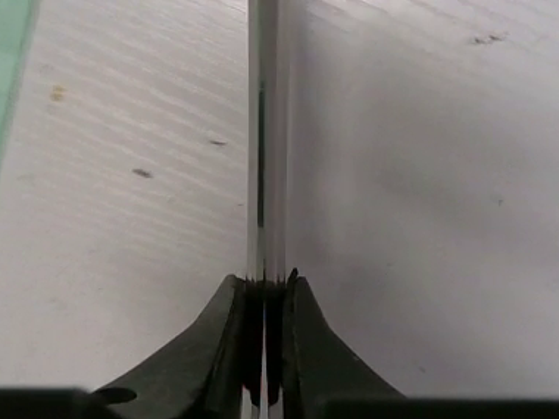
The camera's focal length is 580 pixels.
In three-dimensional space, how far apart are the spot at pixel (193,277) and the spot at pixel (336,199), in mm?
45
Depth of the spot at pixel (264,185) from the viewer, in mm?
151
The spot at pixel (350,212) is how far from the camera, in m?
0.151
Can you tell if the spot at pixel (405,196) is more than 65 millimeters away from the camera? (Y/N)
Y
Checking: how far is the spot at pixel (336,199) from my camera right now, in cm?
15.1
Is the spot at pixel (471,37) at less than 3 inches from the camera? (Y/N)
N
